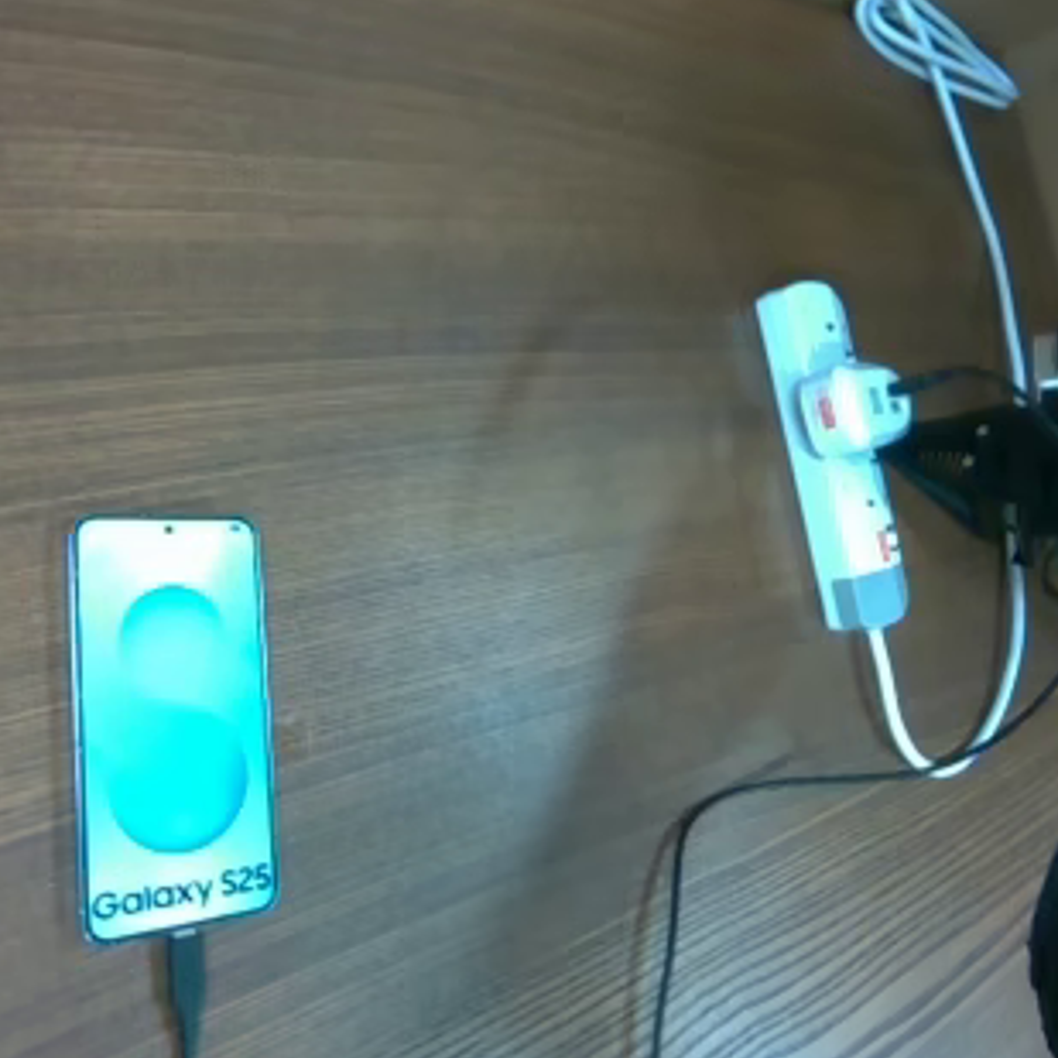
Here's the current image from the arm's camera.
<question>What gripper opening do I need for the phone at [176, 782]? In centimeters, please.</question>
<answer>6.7 cm.</answer>
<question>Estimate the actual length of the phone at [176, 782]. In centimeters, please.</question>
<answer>14.3 cm.</answer>
